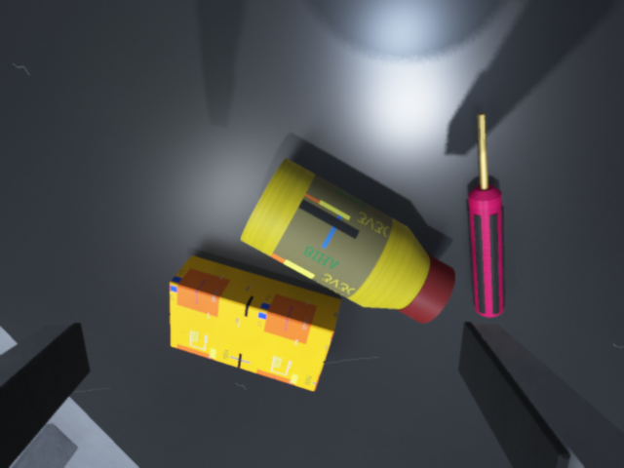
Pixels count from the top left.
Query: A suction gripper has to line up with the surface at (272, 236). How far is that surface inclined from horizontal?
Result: 1 deg
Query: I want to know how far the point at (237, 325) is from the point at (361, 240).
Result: 9.7 centimetres
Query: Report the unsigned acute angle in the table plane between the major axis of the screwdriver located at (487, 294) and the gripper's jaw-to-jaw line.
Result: 76 deg
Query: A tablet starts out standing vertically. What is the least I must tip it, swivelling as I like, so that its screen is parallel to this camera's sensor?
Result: 56 deg
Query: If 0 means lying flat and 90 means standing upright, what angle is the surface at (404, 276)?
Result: 41 deg
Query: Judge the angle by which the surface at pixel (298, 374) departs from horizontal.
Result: 0 deg
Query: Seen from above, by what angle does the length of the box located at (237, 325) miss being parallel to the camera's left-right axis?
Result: 11 deg
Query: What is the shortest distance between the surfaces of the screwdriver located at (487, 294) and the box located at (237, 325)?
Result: 7.0 centimetres
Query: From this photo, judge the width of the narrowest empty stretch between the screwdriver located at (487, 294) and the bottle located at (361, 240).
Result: 1.1 centimetres
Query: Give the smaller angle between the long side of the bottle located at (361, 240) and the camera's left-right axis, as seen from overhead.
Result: 27 deg
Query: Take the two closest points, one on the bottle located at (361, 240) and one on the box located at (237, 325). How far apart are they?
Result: 2.6 centimetres
